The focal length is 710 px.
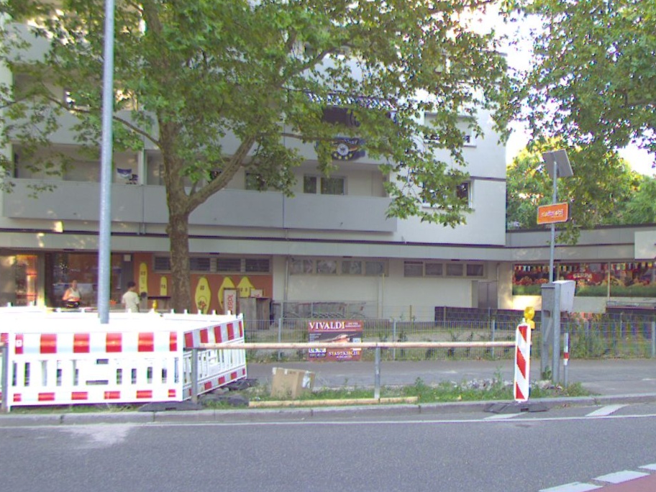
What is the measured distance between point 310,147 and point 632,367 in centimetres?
1823

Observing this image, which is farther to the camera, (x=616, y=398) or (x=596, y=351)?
(x=596, y=351)

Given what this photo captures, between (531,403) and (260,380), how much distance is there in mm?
4297

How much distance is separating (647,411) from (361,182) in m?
23.1

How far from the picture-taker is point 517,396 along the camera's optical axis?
9.97 metres

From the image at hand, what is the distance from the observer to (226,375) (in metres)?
10.8

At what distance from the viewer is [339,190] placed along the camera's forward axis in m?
32.2

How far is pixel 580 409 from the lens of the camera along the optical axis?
950 centimetres

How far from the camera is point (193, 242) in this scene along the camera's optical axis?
27.2 m

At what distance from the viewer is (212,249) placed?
2727 centimetres

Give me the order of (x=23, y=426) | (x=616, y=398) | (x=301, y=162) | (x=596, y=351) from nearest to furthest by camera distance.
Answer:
(x=23, y=426) → (x=616, y=398) → (x=596, y=351) → (x=301, y=162)

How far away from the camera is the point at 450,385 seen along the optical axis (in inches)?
425

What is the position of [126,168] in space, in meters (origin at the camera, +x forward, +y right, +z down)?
(28.28, -7.66, -2.82)

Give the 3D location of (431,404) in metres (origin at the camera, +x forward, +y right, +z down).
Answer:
(9.62, 1.43, 2.10)

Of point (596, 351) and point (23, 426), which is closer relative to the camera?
point (23, 426)

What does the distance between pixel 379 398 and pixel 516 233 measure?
2373 centimetres

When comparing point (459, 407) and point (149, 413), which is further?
point (459, 407)

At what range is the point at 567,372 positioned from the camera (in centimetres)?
1321

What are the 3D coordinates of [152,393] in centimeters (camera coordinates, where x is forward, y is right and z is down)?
(926, -224, 183)

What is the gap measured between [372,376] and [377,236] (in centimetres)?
1861

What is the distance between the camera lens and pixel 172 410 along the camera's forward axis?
8995 millimetres

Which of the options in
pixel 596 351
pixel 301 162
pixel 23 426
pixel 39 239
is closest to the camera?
pixel 23 426

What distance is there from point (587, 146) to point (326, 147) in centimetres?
885
